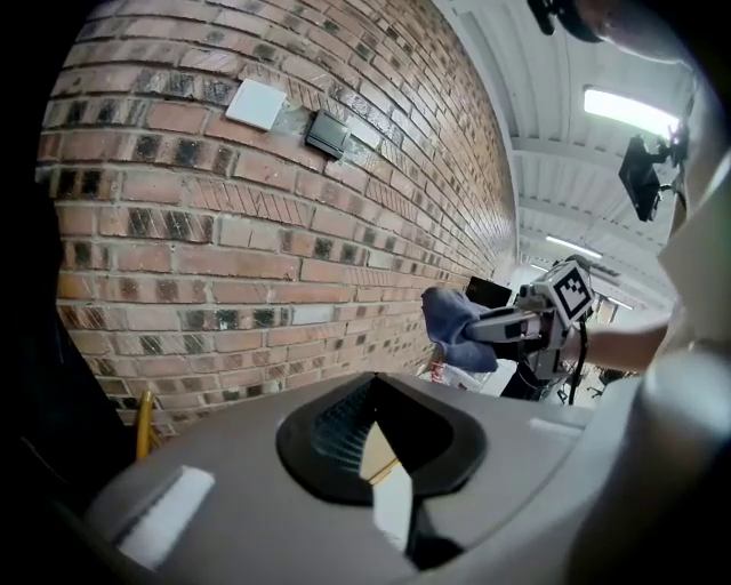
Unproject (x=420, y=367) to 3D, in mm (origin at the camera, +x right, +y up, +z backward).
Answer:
(412, -617, -1276)

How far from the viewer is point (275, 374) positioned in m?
0.427

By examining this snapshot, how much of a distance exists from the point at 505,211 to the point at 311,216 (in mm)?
2209

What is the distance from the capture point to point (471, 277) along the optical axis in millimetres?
1326

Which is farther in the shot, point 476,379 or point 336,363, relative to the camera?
point 476,379

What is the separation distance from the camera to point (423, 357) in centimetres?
121.7

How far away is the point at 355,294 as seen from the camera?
0.522m

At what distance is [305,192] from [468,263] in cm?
120.2

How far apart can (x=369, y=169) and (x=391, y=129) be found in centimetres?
14.9

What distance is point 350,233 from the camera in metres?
0.428

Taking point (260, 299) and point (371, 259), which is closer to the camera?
point (260, 299)

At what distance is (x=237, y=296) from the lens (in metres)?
0.302

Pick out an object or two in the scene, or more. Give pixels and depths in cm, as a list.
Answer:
- cloth (457, 329): 21.4 cm

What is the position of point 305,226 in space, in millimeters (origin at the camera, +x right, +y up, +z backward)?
(-136, 135, -347)

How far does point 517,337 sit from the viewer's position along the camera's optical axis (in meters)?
0.181

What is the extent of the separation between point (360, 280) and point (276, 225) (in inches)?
10.93

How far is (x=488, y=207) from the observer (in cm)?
109.0
